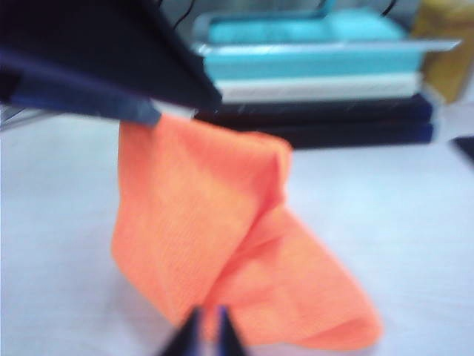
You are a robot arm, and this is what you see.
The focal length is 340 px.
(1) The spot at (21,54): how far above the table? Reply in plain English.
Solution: The spot at (21,54) is 8.0 in above the table.
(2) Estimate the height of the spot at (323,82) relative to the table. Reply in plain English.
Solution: Relative to the table, the height of the spot at (323,82) is 2.7 in.
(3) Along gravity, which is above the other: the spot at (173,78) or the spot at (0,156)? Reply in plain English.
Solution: The one that's higher is the spot at (173,78).
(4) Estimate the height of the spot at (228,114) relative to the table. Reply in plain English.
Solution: Measured up from the table, the spot at (228,114) is at 1.8 in.
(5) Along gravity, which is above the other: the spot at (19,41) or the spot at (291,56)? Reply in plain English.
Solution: The one that's higher is the spot at (19,41).
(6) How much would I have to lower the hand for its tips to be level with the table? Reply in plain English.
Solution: The tool tip's height over the table is 5.7 in.
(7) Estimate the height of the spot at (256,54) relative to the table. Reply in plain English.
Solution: The spot at (256,54) is 3.9 in above the table.
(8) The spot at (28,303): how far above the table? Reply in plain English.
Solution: The spot at (28,303) is 0.0 in above the table.
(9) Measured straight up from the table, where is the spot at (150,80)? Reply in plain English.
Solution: Measured up from the table, the spot at (150,80) is at 7.3 in.
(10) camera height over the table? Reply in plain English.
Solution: The camera is 9.2 in above the table.
